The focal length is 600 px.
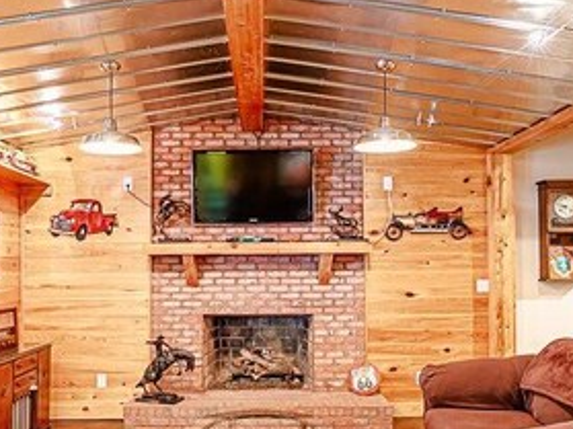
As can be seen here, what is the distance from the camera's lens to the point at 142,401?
472 cm

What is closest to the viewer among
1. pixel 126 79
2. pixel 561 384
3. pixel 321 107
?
pixel 561 384

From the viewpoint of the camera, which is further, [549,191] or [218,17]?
[549,191]

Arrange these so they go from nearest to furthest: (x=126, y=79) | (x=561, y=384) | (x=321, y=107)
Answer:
(x=561, y=384)
(x=126, y=79)
(x=321, y=107)

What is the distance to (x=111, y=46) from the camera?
3.50 m

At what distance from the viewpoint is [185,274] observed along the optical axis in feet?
17.4

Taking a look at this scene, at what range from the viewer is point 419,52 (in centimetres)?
374

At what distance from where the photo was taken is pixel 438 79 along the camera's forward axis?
413cm

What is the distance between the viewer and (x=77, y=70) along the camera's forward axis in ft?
12.4

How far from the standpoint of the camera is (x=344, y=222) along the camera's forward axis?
548 centimetres

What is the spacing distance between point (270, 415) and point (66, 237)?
264cm

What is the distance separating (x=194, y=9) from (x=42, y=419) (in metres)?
3.44

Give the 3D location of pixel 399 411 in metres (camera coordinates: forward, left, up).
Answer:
(5.32, -1.00, -1.78)

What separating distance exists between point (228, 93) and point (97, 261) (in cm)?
191

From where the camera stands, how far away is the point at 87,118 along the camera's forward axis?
4.87 metres

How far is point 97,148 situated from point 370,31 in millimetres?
1801

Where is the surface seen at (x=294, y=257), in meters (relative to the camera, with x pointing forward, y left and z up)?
(5.46, -0.05, -0.41)

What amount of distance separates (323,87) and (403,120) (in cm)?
90

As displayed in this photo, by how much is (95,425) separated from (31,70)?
300cm

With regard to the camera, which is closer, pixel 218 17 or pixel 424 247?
pixel 218 17

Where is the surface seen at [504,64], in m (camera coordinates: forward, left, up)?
(3.75, -1.25, 0.85)

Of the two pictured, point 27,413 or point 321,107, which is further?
point 321,107

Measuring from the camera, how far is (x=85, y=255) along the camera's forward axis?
5298 millimetres
